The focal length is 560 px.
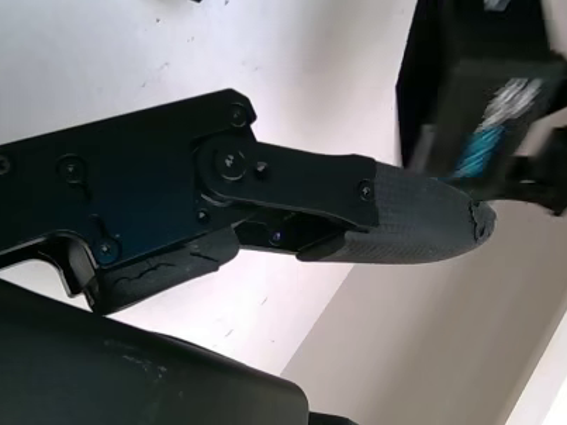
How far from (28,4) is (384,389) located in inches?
26.36

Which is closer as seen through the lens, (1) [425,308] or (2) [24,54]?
(2) [24,54]

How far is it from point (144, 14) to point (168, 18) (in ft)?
0.054

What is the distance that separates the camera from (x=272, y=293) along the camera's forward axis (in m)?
0.557

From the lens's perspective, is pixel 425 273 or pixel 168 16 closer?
pixel 168 16

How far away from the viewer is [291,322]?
2.172 ft

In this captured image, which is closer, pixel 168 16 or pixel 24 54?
pixel 24 54

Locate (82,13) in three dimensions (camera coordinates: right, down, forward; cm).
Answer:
(-8.1, -7.9, 22.3)

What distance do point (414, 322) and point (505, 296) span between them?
0.146m

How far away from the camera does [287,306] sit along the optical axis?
24.35 inches

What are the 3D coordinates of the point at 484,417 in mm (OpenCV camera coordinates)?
(277, 282, 751)

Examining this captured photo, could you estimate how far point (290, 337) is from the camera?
0.683 m

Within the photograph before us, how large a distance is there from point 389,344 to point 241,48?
54.4 cm

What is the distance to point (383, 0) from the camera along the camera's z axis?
45.0cm

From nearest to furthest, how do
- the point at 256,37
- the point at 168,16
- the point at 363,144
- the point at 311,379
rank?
the point at 168,16 → the point at 256,37 → the point at 363,144 → the point at 311,379

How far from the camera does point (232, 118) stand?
0.093 meters

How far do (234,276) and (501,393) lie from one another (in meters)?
0.499

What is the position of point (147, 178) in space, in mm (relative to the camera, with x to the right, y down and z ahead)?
(-20, -5, 83)

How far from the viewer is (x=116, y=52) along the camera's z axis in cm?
24.7

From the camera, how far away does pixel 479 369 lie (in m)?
0.768

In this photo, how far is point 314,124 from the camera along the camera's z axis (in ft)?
1.482

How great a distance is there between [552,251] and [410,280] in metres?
0.226

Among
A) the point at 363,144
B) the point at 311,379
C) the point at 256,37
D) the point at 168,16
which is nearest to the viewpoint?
the point at 168,16
